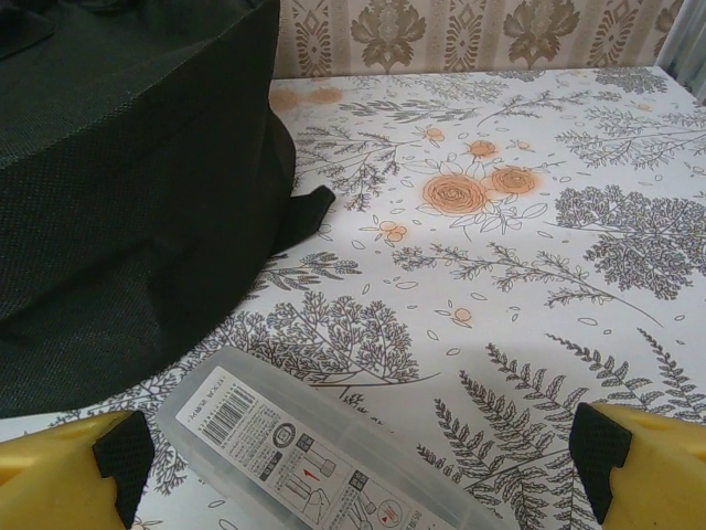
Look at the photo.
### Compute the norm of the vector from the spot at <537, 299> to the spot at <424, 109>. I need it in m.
~0.195 metres

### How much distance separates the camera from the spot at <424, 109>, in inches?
~13.5 inches

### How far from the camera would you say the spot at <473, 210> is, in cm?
~26.0 centimetres

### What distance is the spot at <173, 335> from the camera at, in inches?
~7.3 inches

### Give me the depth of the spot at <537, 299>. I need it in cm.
~21.3 centimetres

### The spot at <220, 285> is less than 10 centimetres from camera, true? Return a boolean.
False

